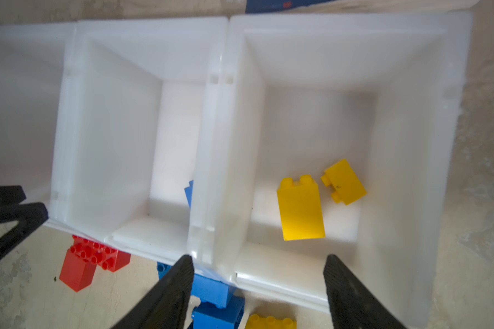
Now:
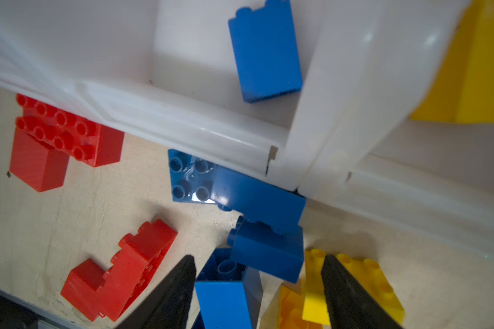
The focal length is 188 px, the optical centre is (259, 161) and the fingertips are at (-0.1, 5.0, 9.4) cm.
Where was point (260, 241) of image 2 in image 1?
[208, 315]
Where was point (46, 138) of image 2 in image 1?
[86, 257]
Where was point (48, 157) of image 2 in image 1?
[84, 268]
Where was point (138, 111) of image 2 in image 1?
[138, 246]
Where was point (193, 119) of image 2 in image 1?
[165, 248]
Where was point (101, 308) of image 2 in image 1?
out of view
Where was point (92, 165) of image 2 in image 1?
[112, 271]
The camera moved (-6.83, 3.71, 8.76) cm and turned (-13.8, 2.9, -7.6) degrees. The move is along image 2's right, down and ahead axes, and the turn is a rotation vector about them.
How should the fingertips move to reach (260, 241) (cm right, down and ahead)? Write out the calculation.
In image 1: (208, 315)
Lens distortion: small
Without the rotation = (208, 315) rotated by (13.8, -2.9, 7.6) degrees = (191, 245)
Shift in x = 191 - 260 = -69 px
Pixels from centre = 191 - 259 = -68 px
Depth = (focal length * move right - pixels from centre * move ahead) / shift = (188 * (-6.83) - (-68) * 8.76) / (-69) = (-1284.04 - (-595.68)) / (-69) = -688.36 / (-69) = 10.0 cm
Right of the camera ~ 0.1 cm
Down from the camera ~ 4.0 cm
Offset = (right, down, depth) - fingertips = (0.1, 4.0, 10.0) - (-0.1, 5.0, 9.4) = (0.2, -1.0, 0.6) cm
Between the fingers? maybe
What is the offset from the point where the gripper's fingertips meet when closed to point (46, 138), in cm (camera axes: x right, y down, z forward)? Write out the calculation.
In image 1: (86, 257)
Lens distortion: small, but non-square pixels can throw off triangulation
Estimated depth ~ 12.7 cm
Right of the camera = (x - centre x) * depth / focal length = (46 - 259) * 12.7 / 188 = -14.4 cm
Down from the camera = (y - centre y) * depth / focal length = (138 - 161) * 12.7 / 188 = -1.6 cm
Offset = (right, down, depth) - fingertips = (-14.4, -1.6, 12.7) - (-0.1, 5.0, 9.4) = (-14.3, -6.6, 3.3) cm
Between the fingers? no
